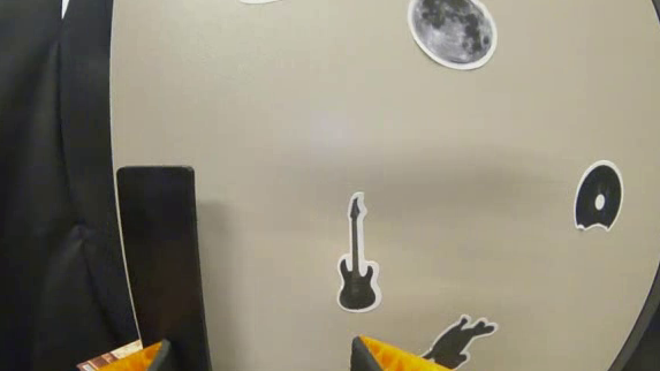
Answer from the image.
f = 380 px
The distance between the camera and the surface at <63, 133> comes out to 84.1 cm.
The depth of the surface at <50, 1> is 76.5 cm.
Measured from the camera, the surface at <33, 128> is 75.5 cm away.
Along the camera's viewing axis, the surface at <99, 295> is 85.1 cm out.
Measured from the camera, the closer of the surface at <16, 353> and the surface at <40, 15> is the surface at <16, 353>.
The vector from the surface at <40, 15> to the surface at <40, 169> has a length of 53.5 cm.
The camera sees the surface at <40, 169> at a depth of 77.6 cm.
